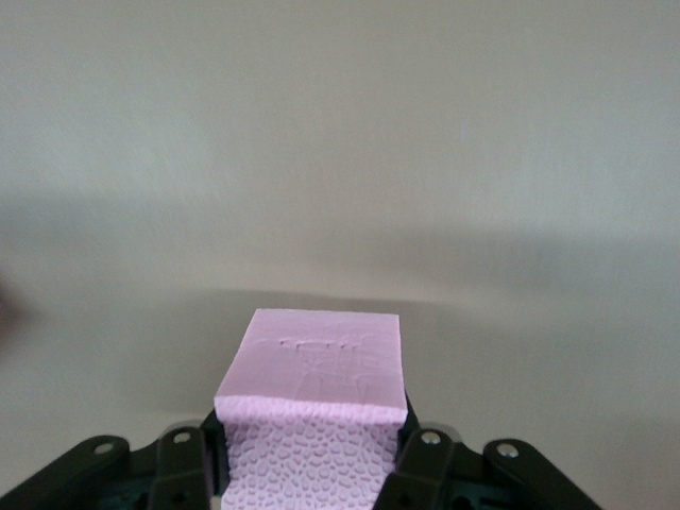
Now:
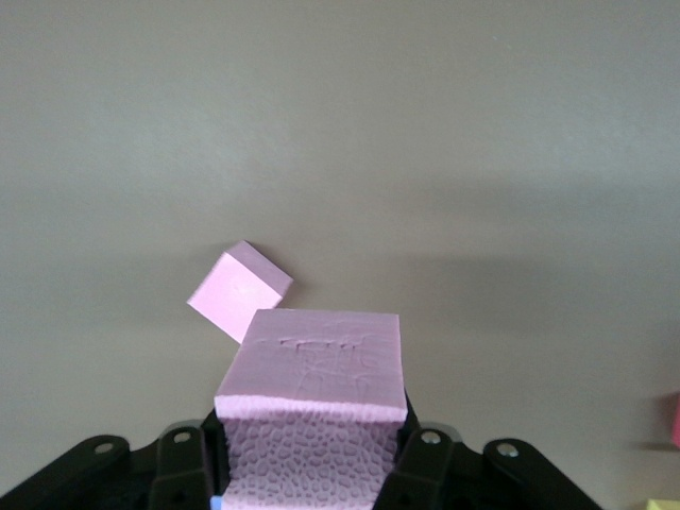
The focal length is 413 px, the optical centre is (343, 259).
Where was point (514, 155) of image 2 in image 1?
[382, 123]
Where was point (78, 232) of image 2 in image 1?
out of view
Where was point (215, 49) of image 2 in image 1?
out of view
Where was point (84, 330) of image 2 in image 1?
out of view
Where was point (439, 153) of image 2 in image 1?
[256, 109]
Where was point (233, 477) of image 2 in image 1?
moved
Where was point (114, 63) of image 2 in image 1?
out of view
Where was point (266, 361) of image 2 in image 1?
moved
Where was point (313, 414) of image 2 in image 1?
moved
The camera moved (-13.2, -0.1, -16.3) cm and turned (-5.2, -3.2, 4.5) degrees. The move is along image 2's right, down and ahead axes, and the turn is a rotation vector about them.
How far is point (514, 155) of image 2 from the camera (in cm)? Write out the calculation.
Same point in image 1: (382, 123)
Lens distortion: small
Corrected for the turn = (382, 123) rotated by (5.2, 3.2, -4.5) degrees = (394, 75)
Parallax in x = 394 − 514 = -120 px
Pixels from centre = 394 − 343 = 51 px
Depth = (focal length × move right − pixels from centre × move ahead) / parallax = (413 × (-13.2) − 51 × (-16.3)) / (-120) = (-5451.6 − (-831.3)) / (-120) = -4620.3 / (-120) = 38.5 cm
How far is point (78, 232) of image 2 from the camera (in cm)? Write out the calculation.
Same point in image 1: out of view, so can't triangulate
Depth ≈ 41.2 cm
